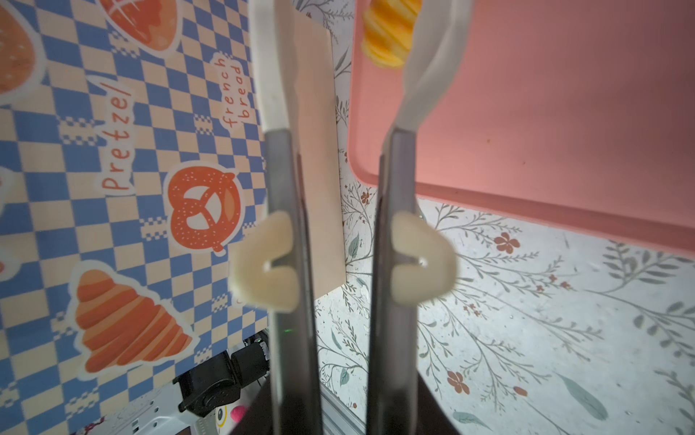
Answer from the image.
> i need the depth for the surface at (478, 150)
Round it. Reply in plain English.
In this image, the depth of the surface at (478, 150) is roughly 0.17 meters.
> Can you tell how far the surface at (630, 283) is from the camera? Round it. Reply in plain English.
The distance between the lens and the surface at (630, 283) is 0.13 meters.
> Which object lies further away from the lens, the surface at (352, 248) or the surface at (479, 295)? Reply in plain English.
For the surface at (352, 248) versus the surface at (479, 295), the deeper object is the surface at (352, 248).
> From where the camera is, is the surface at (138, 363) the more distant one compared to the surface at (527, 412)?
No
